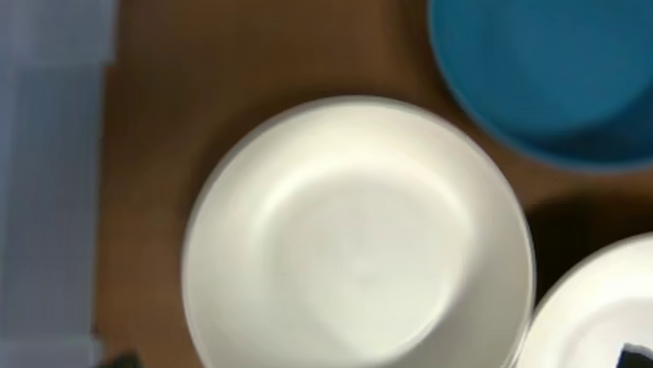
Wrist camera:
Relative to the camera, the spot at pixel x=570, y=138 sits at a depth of thirty-one centimetres.
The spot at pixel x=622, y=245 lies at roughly twenty-six centimetres from the camera.
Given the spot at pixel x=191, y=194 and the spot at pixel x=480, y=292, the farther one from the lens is the spot at pixel x=191, y=194.
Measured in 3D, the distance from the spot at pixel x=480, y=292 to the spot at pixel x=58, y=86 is thirty-five centimetres.
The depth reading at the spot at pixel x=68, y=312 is thirty-four centimetres.
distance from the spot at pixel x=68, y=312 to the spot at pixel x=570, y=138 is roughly thirty-seven centimetres
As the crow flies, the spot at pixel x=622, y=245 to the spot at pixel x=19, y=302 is forty centimetres.
